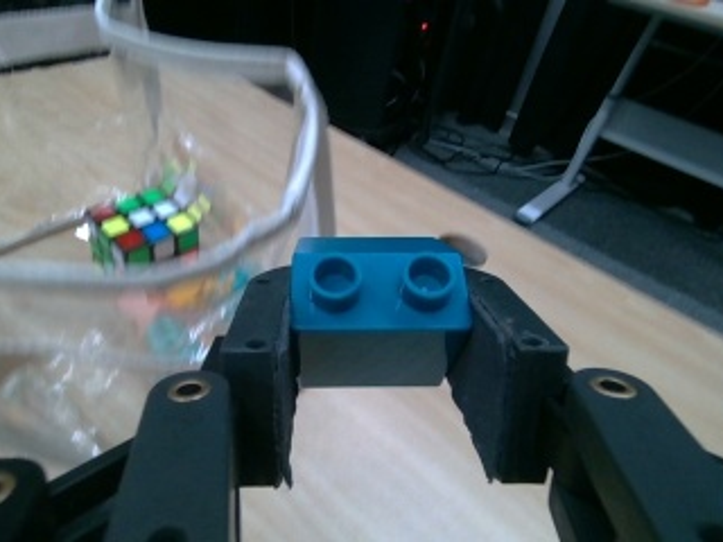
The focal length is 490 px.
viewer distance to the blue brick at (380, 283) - 87 mm
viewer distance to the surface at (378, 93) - 1758 mm
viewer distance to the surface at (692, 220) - 1991 mm
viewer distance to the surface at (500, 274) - 453 mm
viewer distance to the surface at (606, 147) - 2012 mm
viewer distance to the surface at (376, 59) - 1687 mm
